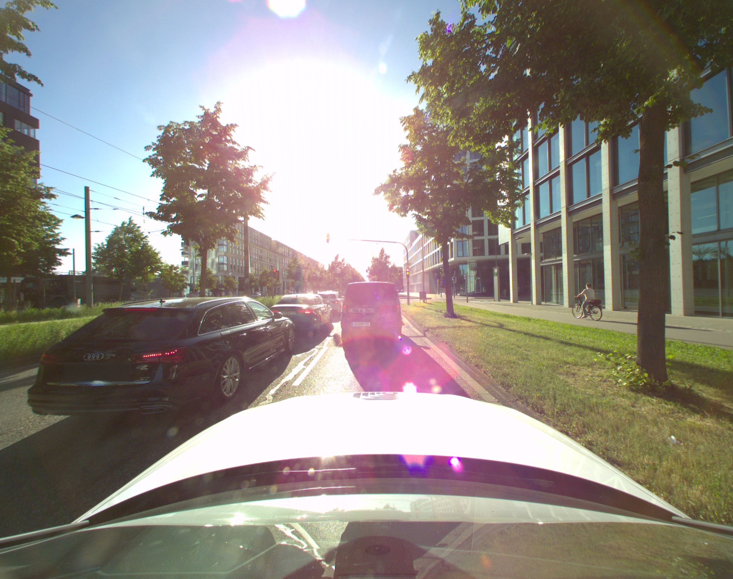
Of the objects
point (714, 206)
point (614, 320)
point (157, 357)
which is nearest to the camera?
point (157, 357)

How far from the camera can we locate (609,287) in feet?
55.4

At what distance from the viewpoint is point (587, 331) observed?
29.1 ft

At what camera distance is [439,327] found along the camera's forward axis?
974 centimetres

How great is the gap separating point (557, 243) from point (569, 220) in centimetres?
487

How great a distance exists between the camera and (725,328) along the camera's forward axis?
922 cm

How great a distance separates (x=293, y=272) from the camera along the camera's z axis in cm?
6817

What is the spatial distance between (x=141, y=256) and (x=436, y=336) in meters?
26.7

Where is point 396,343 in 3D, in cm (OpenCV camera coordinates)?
(69, 156, 775)

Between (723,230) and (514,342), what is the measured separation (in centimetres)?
1476

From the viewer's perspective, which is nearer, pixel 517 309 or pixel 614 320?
pixel 614 320

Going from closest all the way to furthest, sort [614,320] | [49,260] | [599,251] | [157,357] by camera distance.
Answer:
[157,357], [614,320], [599,251], [49,260]

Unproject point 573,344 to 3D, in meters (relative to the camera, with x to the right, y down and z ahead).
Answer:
(4.98, 1.37, 6.76)

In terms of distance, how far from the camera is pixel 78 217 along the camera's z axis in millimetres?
19017

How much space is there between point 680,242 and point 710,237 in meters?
1.85

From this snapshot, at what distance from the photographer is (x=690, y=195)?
42.3ft

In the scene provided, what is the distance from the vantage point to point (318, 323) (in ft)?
31.4

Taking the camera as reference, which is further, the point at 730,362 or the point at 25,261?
the point at 25,261

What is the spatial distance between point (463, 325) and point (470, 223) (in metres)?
5.69

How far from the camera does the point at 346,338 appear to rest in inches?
302

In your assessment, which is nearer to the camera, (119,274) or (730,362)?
(730,362)

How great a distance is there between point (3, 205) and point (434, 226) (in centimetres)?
2214

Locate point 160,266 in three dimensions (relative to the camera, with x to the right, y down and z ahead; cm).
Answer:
(-1781, -178, 2315)
